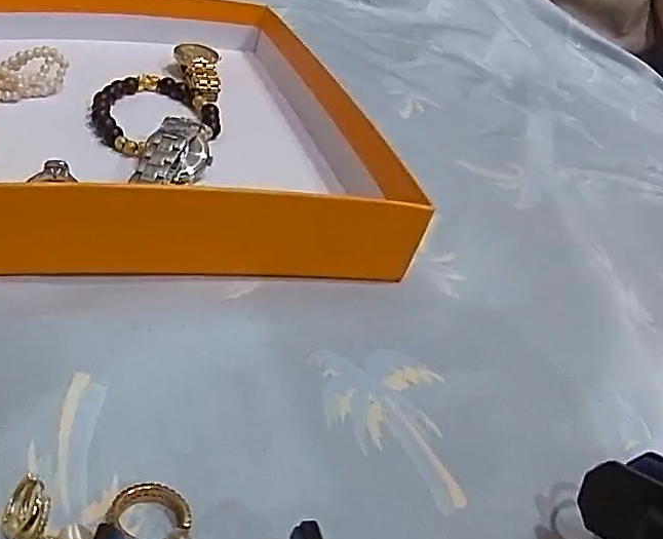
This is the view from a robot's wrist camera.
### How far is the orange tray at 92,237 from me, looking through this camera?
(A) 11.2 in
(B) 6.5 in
(B) 6.5 in

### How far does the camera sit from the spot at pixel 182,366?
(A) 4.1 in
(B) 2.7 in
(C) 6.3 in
(C) 6.3 in

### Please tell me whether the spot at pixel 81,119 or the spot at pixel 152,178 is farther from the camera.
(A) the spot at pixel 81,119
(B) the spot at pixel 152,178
(A) the spot at pixel 81,119

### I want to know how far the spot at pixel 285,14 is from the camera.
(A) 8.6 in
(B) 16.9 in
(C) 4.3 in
(B) 16.9 in

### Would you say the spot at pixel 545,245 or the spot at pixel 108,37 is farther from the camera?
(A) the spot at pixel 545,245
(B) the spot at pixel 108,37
(B) the spot at pixel 108,37

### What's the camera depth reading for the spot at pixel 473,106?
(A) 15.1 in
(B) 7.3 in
(A) 15.1 in

